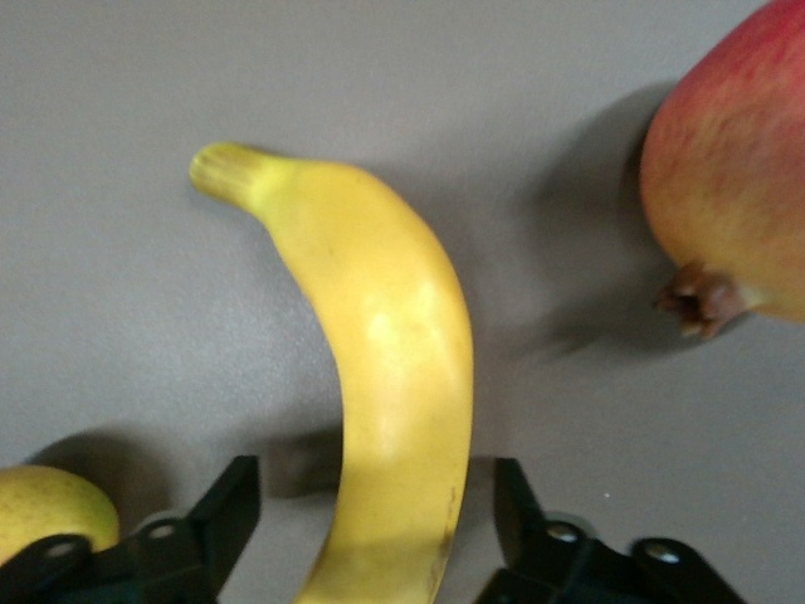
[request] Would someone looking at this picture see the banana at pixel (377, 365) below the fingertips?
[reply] No.
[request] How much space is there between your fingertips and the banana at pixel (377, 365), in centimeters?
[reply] Roughly 6.7cm.
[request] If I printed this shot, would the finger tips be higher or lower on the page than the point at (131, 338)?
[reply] Lower.
